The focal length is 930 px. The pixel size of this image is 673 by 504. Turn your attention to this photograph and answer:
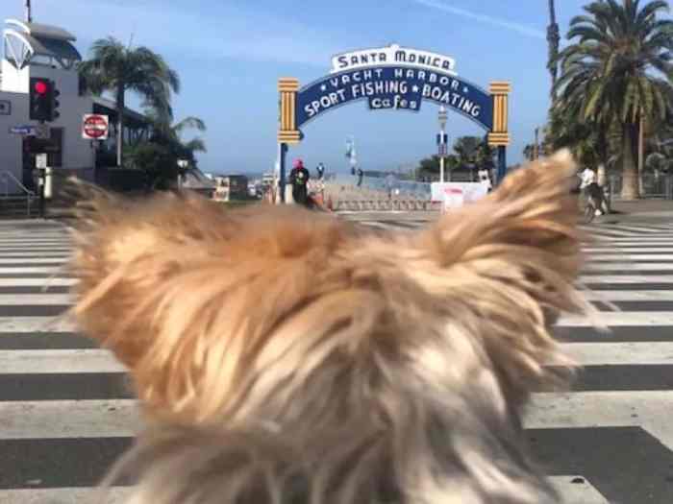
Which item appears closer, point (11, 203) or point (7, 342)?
point (7, 342)

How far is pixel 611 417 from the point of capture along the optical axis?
5309 millimetres

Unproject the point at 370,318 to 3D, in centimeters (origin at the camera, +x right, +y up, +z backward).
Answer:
(3, -7, -93)

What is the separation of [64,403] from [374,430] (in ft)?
16.7

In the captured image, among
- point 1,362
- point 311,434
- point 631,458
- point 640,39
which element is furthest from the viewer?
point 640,39

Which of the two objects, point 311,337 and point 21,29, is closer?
point 311,337

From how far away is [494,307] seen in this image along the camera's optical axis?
1.02 m

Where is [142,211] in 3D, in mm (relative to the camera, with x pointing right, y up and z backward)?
(-244, 51, -1176)

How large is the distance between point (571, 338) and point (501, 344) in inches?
12.4

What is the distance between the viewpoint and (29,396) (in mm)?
5730

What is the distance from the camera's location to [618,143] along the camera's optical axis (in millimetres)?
48531

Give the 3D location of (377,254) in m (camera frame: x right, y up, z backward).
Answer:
(0.05, 0.00, -1.03)

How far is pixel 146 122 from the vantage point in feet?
175

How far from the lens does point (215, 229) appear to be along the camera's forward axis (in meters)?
1.09

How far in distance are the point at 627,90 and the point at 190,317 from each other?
39424mm

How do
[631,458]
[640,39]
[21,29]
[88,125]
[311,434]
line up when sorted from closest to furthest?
[311,434], [631,458], [88,125], [640,39], [21,29]

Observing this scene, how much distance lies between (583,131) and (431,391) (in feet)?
157

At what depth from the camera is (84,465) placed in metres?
4.47

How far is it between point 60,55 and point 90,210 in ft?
167

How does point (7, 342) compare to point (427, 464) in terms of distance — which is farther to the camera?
point (7, 342)

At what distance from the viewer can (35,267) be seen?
1294cm

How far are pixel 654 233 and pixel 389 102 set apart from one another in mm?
11562

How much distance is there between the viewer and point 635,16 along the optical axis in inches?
1548
